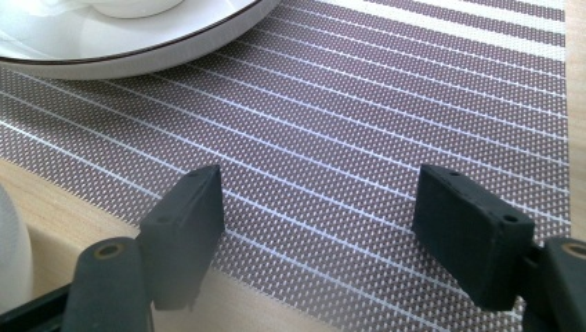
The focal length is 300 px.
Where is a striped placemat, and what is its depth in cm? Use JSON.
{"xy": [362, 89], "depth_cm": 13.9}
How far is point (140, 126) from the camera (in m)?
0.130
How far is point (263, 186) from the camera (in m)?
0.114
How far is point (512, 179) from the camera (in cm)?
11.4
